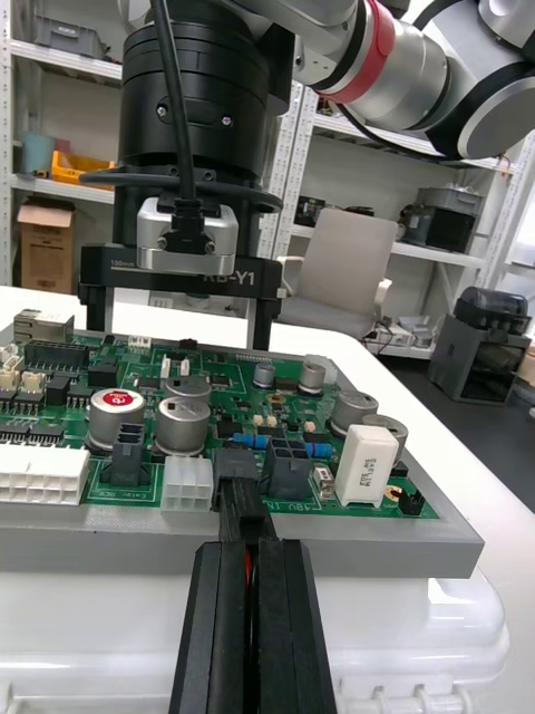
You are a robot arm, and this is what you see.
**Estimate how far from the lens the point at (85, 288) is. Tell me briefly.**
The point at (85, 288) sits about 0.25 meters away.

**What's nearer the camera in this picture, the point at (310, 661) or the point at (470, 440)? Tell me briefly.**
Going with the point at (310, 661).

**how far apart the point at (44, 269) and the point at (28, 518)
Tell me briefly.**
That's roughly 2.59 meters.

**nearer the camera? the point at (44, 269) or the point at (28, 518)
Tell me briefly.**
That's the point at (28, 518).

